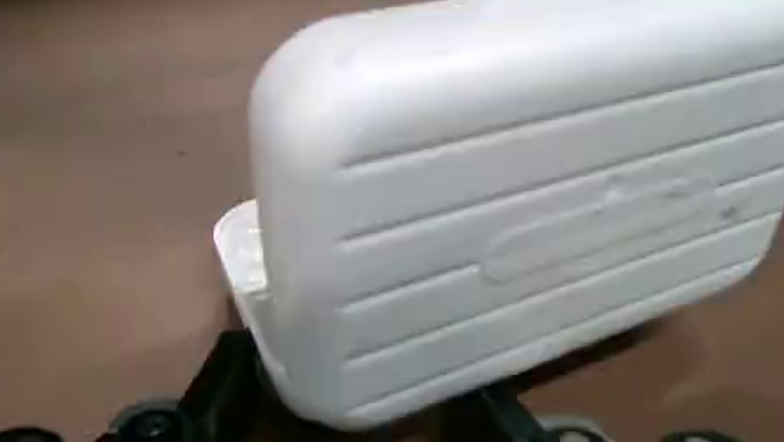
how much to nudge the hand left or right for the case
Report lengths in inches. Right: 1.0 inches.
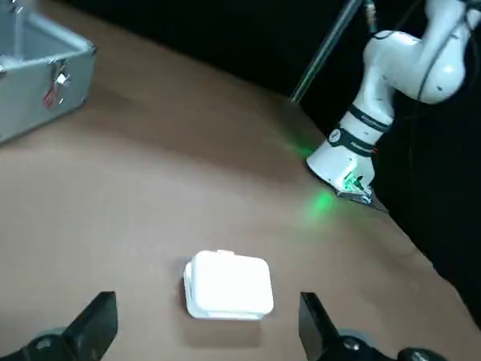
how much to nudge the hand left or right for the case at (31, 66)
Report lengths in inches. Left: 10.3 inches.
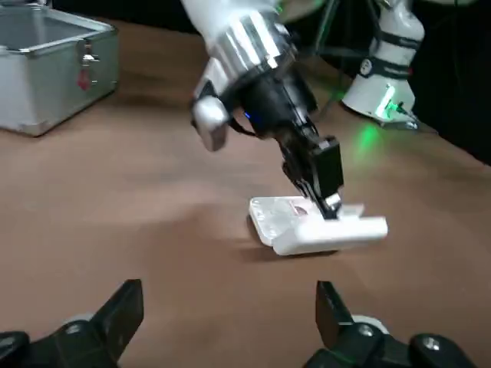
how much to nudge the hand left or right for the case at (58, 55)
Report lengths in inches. Left: 10.3 inches.
